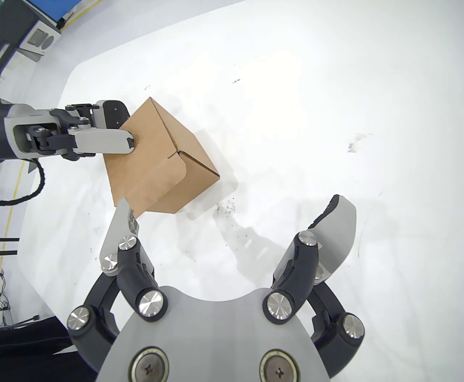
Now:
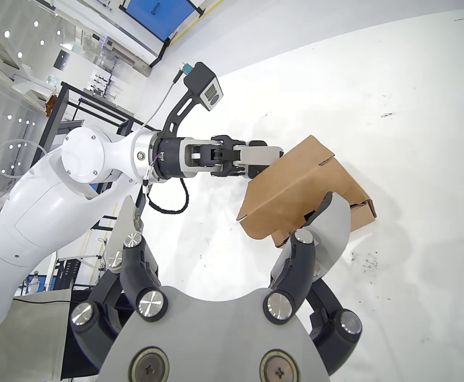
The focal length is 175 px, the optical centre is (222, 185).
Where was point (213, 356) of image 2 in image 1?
on the gripper
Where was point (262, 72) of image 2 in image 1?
[143, 47]
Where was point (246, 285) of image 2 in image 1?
hidden
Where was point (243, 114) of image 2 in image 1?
[125, 91]
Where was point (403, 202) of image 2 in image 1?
[249, 150]
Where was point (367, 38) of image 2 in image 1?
[225, 16]
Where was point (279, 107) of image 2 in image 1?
[157, 81]
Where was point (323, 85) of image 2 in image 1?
[192, 58]
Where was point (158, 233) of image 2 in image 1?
[44, 238]
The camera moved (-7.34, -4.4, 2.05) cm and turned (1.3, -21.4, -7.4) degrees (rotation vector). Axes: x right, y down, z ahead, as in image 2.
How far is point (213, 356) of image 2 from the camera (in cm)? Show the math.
Match in image 1: it moves with the camera, so can't triangulate
Depth ≈ 4.7 cm
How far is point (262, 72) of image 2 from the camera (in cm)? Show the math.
Match in image 1: (143, 47)
Lens distortion: too large to triangulate
Depth ≈ 35.9 cm
